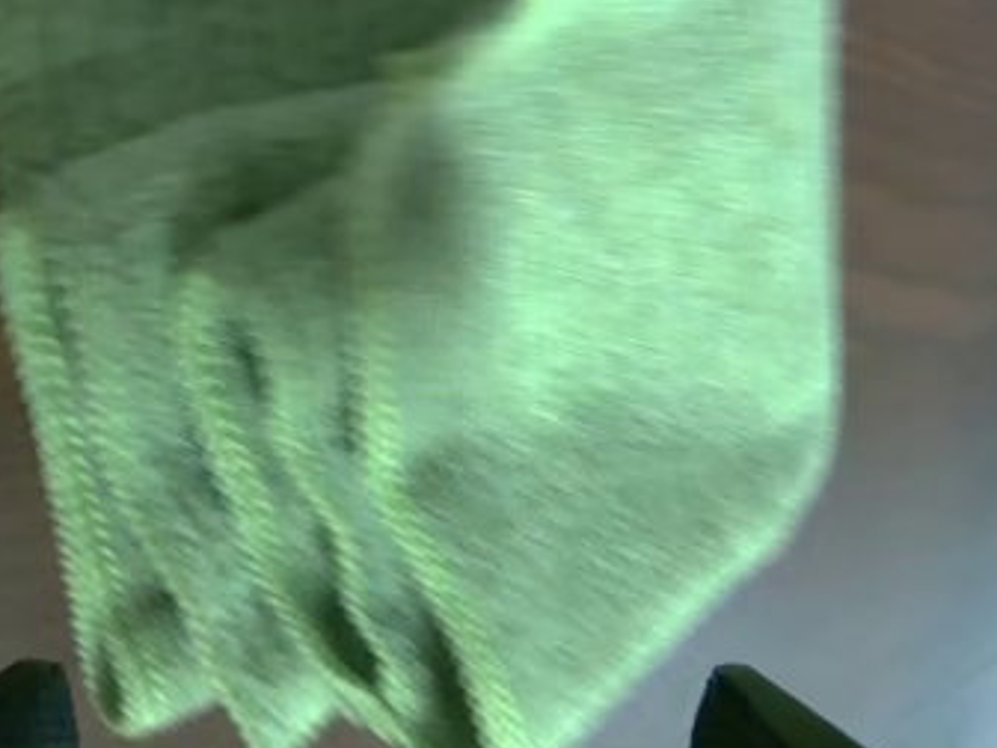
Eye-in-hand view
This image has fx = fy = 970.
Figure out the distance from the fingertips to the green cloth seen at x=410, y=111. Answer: Looks like 7.4 cm.
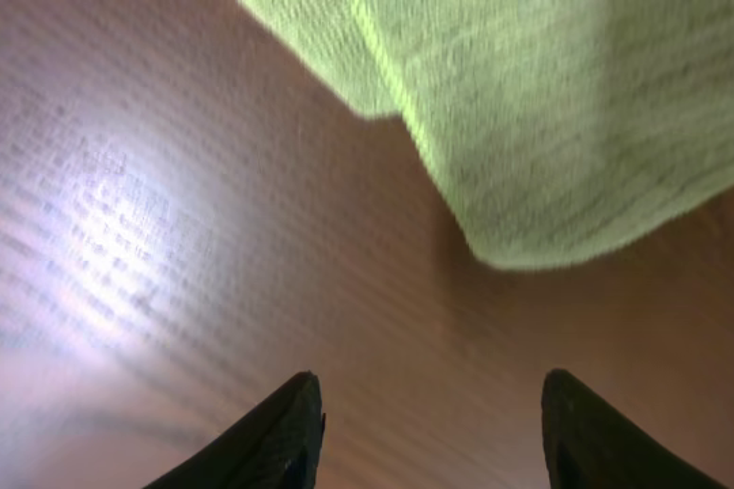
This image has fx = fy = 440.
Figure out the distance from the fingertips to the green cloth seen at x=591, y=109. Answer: Looks like 11.0 cm.
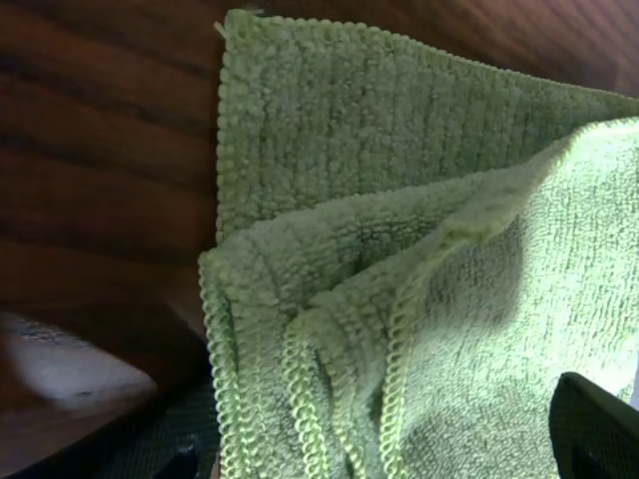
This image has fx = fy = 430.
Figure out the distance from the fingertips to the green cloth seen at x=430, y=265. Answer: Looks like 3.1 cm.
